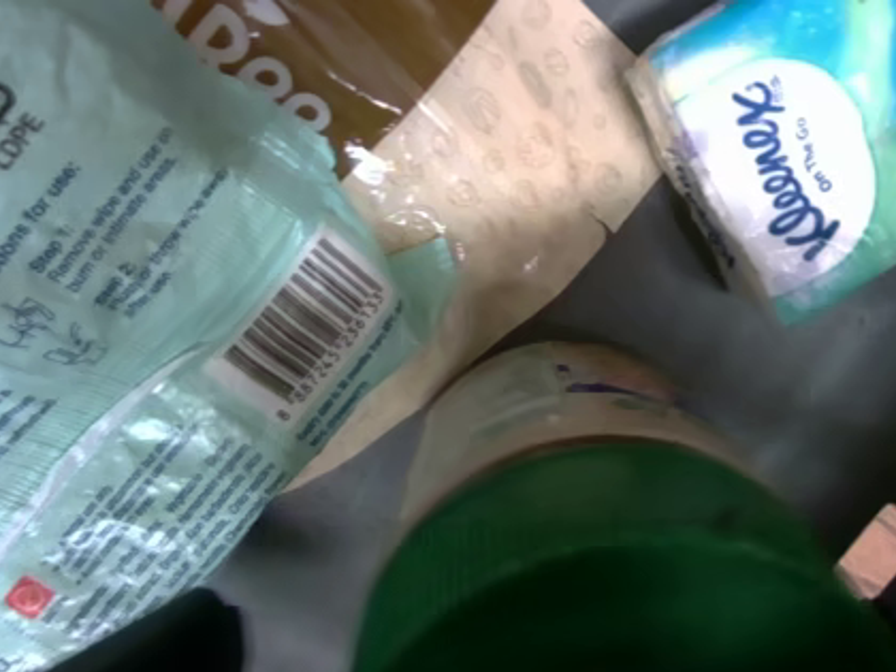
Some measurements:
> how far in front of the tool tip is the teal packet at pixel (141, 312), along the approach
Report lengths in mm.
17 millimetres.
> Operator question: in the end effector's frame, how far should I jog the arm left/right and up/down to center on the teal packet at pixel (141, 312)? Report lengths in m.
The gripper should go 0.052 metres left and 0.040 metres up.
